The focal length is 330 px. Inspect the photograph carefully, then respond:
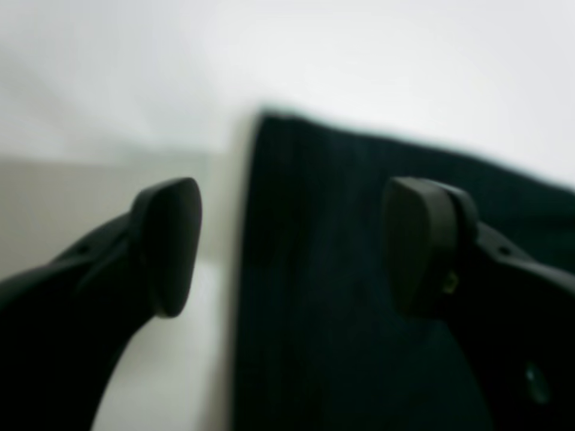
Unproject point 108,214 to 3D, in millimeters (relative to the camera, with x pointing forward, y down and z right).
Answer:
(114, 0, -61)

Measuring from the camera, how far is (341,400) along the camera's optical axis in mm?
134

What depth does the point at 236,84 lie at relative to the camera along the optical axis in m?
0.127

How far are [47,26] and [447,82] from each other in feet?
0.527

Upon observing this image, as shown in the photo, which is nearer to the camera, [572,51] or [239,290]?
[239,290]

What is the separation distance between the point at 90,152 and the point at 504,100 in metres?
0.183

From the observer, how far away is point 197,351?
11.9cm

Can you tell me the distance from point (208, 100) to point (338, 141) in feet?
0.177

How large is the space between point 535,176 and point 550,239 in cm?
3.2

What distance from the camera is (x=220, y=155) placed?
12.4 cm

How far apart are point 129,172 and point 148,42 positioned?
0.158 ft

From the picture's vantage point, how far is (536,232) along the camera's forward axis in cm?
14.5

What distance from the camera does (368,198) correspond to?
0.456 ft

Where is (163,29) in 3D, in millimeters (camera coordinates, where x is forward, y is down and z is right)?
(122, -68, -45)

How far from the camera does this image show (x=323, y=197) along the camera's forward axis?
0.442 ft

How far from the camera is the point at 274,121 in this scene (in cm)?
12.9

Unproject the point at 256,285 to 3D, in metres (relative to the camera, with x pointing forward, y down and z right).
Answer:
(0.126, 0.027, -0.012)

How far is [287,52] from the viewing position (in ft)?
0.433

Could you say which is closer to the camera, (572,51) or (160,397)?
(160,397)

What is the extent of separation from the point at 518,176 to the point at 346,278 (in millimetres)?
100
